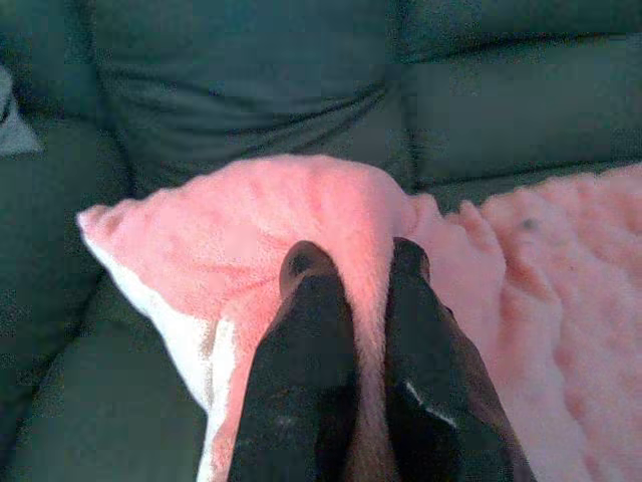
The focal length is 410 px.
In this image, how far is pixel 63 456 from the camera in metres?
0.33

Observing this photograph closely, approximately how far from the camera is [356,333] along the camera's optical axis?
0.07m

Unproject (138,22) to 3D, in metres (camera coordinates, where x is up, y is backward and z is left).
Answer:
(0.308, -0.568, 0.262)

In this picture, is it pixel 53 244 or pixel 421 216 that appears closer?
pixel 421 216

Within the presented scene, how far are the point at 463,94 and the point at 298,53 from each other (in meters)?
0.31

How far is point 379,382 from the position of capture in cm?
6.4

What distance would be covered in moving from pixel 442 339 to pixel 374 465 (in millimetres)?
21

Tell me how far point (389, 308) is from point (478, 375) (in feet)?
0.06

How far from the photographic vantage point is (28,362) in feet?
1.24

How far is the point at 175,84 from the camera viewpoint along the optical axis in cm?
60.1

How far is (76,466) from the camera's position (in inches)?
12.69

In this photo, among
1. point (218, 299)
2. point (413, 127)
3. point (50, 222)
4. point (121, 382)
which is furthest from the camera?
point (413, 127)

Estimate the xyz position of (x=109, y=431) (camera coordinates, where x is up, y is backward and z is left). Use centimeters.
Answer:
(-16.2, -34.3, 18.3)

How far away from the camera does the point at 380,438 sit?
0.06 metres

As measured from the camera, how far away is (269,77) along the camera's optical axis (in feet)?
2.01

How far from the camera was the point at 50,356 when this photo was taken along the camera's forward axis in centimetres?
40.6

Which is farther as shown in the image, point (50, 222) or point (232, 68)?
point (232, 68)

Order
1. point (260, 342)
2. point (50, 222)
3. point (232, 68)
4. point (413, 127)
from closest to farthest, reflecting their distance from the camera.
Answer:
point (260, 342) < point (50, 222) < point (232, 68) < point (413, 127)

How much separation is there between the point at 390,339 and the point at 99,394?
397mm

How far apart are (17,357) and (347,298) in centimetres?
42.3

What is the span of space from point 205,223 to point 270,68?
53.5 cm

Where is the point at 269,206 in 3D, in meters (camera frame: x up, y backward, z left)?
(0.011, -0.126, 0.017)

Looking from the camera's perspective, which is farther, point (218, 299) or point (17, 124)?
point (17, 124)
